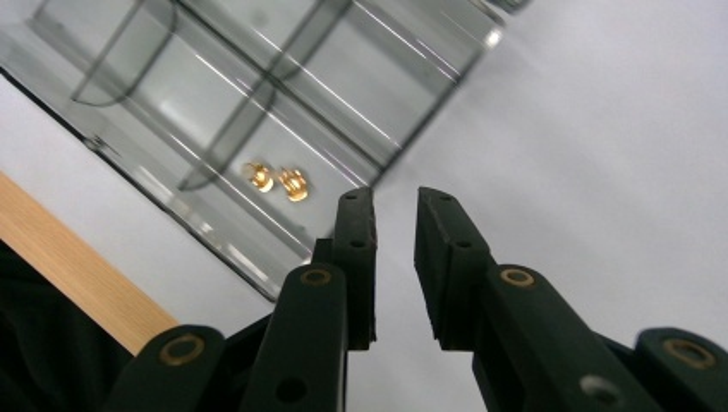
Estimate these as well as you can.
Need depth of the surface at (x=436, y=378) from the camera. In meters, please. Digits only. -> 0.175
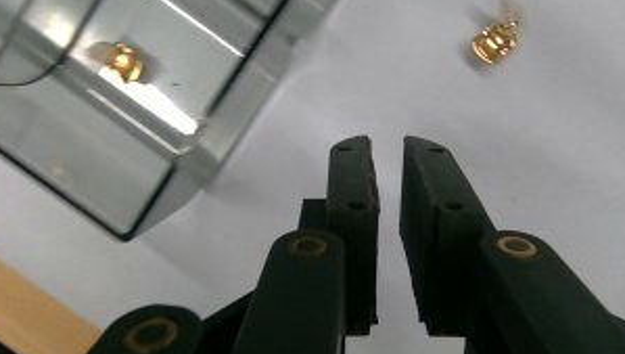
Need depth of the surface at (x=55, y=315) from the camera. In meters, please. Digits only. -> 0.193
